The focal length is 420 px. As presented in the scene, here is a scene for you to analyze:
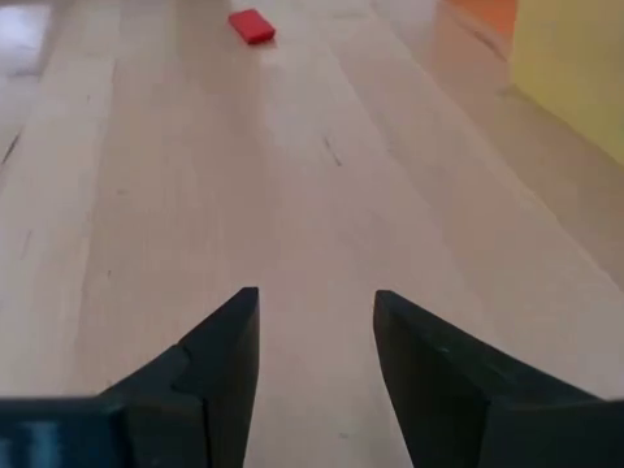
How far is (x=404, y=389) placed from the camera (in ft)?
0.290

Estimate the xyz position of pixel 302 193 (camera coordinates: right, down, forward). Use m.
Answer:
(-0.005, -0.018, 0.185)

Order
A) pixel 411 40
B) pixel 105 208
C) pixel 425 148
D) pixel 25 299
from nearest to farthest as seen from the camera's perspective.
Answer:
pixel 25 299
pixel 105 208
pixel 425 148
pixel 411 40

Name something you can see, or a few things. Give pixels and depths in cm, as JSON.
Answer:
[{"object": "red eraser", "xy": [251, 26], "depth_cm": 29.0}, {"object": "yellow bin", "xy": [611, 78], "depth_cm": 17.8}]

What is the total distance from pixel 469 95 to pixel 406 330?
0.608 feet

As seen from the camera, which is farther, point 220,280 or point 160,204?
point 160,204

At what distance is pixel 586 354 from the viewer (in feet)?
0.438

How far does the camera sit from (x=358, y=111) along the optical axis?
22.6cm

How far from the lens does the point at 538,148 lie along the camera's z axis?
0.658 ft

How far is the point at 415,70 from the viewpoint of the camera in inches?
9.91

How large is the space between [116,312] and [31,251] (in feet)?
0.179

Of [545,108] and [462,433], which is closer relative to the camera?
[462,433]

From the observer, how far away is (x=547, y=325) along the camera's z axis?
140 mm

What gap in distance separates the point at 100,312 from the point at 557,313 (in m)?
0.157

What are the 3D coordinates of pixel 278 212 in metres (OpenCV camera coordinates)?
(-0.014, -0.009, 0.178)

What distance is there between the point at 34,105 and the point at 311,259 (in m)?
0.206

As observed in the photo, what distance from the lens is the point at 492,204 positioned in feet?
0.582

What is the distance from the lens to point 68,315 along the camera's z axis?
0.479 feet
